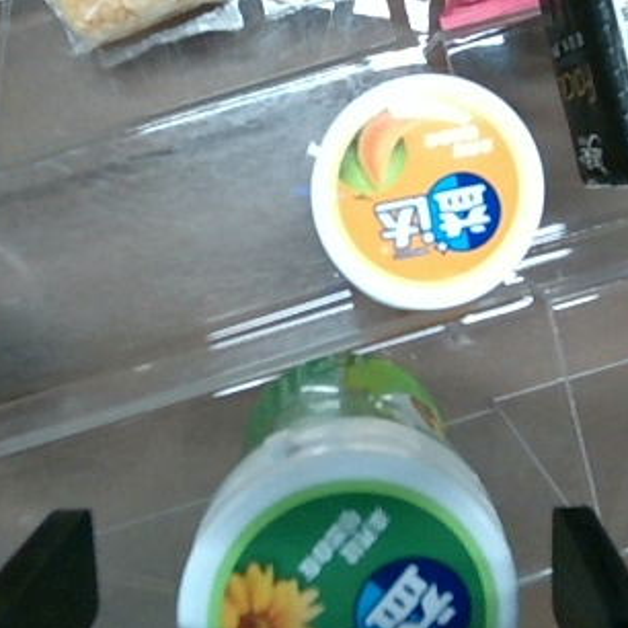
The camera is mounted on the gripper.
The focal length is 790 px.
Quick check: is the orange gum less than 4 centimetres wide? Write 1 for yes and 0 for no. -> 0
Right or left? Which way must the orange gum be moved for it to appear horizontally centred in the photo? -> left
